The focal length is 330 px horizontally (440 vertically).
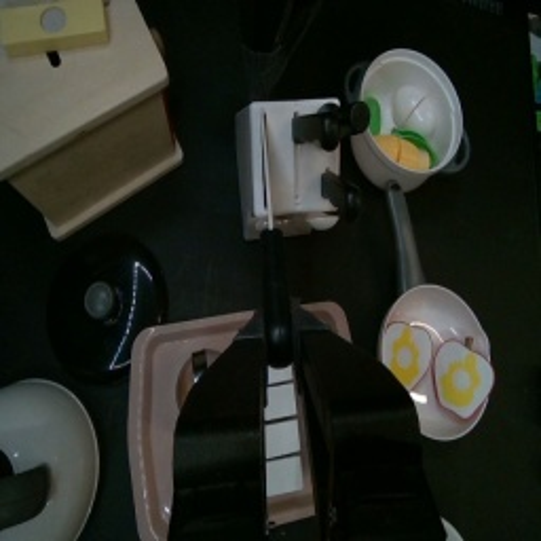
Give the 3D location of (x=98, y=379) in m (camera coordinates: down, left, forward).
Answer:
(0.075, 0.162, 0.308)

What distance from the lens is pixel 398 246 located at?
33.9 cm

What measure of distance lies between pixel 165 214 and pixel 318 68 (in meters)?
0.227

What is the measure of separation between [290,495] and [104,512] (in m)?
0.168

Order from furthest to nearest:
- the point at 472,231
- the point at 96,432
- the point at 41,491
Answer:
the point at 472,231 > the point at 96,432 > the point at 41,491

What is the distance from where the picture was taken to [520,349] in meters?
0.369

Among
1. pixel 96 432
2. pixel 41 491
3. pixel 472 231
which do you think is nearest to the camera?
pixel 41 491

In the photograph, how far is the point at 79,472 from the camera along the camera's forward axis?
0.262 metres

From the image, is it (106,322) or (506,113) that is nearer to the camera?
(106,322)

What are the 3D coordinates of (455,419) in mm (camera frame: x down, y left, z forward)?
(109, -182, 324)

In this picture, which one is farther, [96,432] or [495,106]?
[495,106]

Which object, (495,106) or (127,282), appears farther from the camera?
(495,106)

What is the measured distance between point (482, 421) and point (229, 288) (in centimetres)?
28.9

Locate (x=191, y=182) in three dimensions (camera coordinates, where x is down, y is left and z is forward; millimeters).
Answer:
(-74, 88, 362)

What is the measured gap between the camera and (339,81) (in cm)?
40.5

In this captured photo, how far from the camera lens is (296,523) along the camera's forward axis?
308 millimetres

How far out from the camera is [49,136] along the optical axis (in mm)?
245

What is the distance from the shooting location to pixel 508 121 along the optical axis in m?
0.423

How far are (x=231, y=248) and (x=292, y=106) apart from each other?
0.137 meters

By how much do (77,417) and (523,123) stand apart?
1.856 feet

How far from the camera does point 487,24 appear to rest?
448 mm

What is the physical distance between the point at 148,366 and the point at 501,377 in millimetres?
372

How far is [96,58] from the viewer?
0.852 ft
